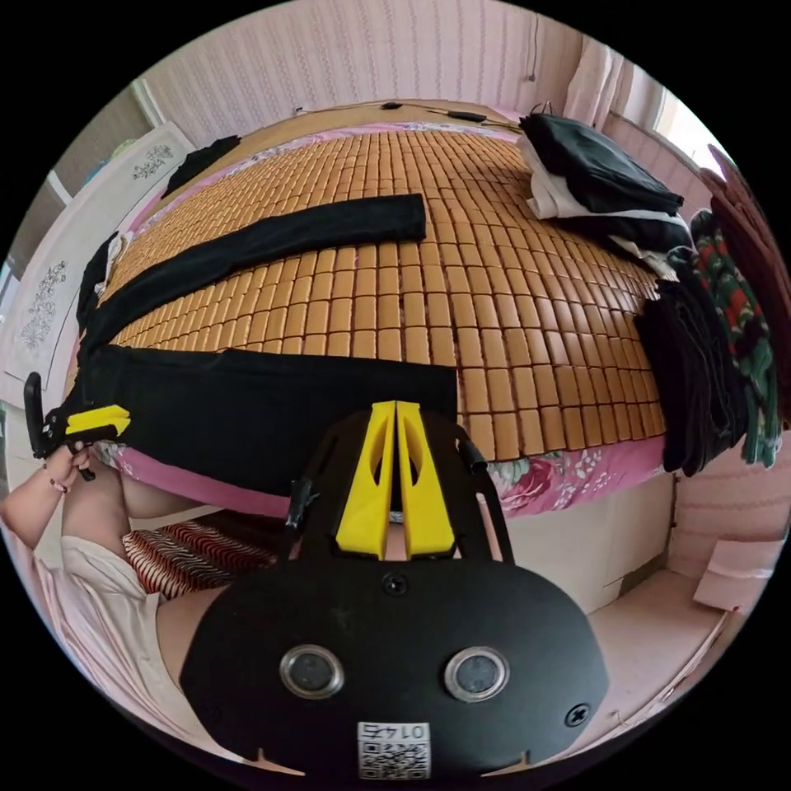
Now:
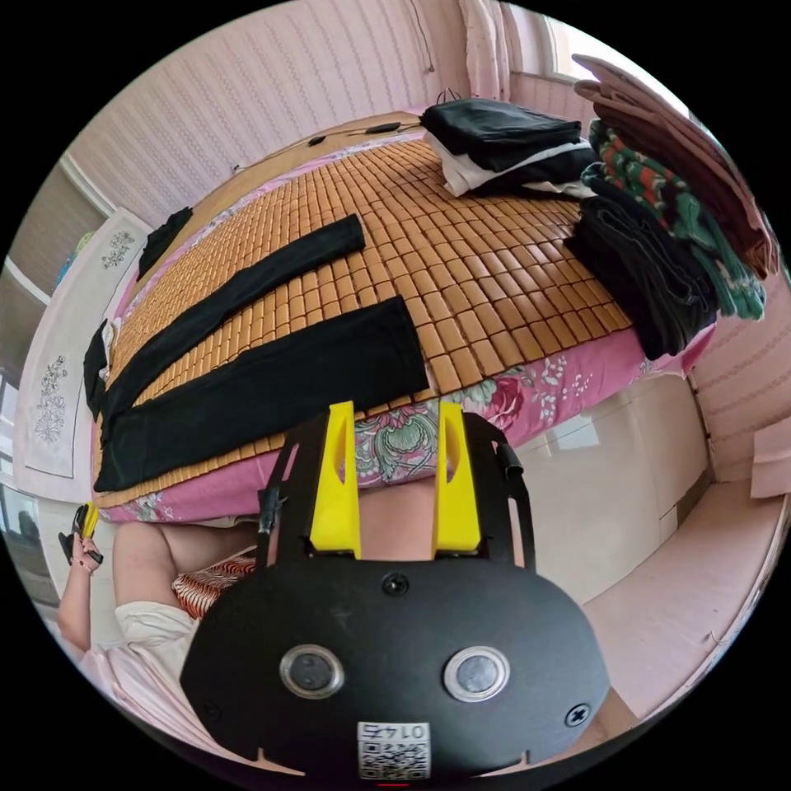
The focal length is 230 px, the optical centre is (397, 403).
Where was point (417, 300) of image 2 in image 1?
[473, 332]
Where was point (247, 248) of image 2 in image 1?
[283, 194]
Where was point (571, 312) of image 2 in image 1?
[621, 404]
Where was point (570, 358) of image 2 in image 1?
[605, 454]
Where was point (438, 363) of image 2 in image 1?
[478, 422]
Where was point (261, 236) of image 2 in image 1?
[303, 185]
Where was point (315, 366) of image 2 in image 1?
[326, 375]
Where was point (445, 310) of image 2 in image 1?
[501, 357]
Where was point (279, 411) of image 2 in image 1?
[269, 418]
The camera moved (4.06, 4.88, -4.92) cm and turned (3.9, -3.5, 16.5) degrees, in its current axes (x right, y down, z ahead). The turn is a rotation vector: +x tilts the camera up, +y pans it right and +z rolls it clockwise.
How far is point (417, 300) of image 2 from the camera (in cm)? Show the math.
Match in image 1: (473, 332)
Lens distortion: small
With the camera's turn undone = (473, 332) rotated by (-3.9, 3.5, -16.5) degrees = (466, 327)
Shift in x = 466 - 417 = 49 px
Pixels from centre = 466 - 397 = 69 px
Depth = (focal length * move right - pixels from centre * move ahead) / shift = (230 * 4.06 - 69 * (-4.92)) / 49 = (933.8 - (-339.48)) / 49 = 1273.28 / 49 = 26.0 cm
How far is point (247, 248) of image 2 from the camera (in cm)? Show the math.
Match in image 1: (283, 194)
Lens distortion: too large to triangulate
Estimated depth: about 39.5 cm
